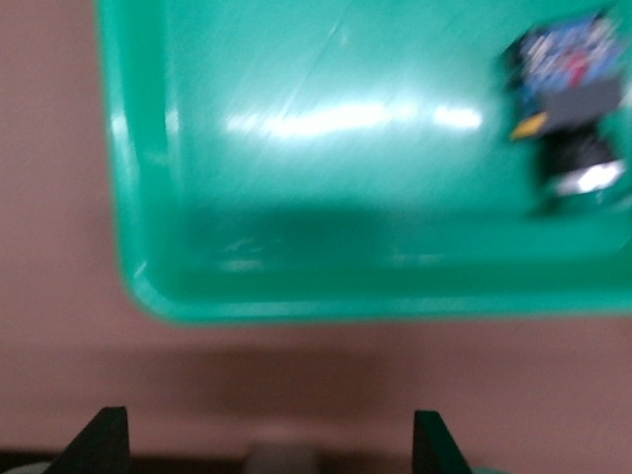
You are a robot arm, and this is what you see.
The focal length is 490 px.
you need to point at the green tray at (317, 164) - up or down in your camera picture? Up, in the image.
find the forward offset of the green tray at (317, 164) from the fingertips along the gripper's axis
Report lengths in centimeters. It's 7.2 cm.
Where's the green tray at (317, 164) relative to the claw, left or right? I'm going with right.
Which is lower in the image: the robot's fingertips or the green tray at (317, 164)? In the image, the robot's fingertips appear lower than the green tray at (317, 164).
